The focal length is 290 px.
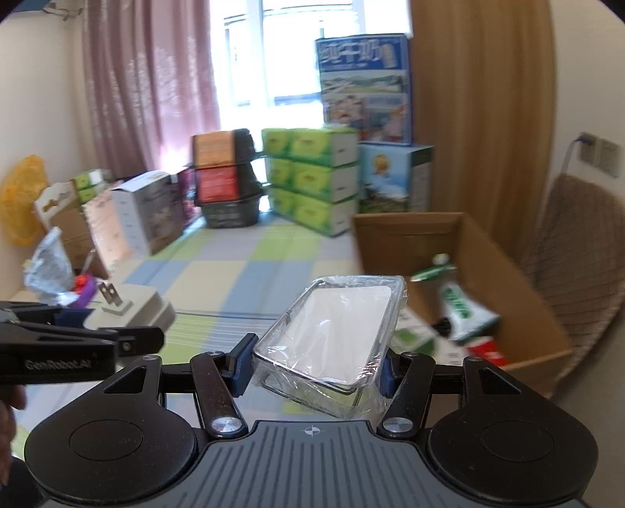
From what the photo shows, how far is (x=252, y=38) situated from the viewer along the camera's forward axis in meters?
1.32

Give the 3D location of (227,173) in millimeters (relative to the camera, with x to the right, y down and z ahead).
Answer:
(-205, -238, 677)

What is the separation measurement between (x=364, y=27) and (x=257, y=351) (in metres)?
1.68

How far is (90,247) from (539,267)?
1728 mm

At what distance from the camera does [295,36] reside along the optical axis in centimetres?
134.1

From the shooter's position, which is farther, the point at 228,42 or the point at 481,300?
the point at 228,42

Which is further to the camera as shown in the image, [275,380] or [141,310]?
[141,310]

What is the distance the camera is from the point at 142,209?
61.2cm

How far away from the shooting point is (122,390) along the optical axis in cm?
6.8

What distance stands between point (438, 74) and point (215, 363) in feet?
2.70

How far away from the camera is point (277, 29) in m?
1.32

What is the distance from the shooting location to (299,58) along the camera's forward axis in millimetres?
1428

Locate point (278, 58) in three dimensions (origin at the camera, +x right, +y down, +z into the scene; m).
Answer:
(-0.197, -1.279, 1.427)

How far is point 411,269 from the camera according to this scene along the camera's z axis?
0.53 metres

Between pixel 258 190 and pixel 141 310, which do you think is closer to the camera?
pixel 141 310

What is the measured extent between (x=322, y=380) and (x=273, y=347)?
3.0cm

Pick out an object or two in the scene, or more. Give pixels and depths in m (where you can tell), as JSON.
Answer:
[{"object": "adapter", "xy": [133, 308], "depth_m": 0.176}, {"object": "clear plastic-wrapped case", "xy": [331, 332]}, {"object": "box", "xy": [520, 281], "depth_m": 0.305}]

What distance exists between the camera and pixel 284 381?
0.12m
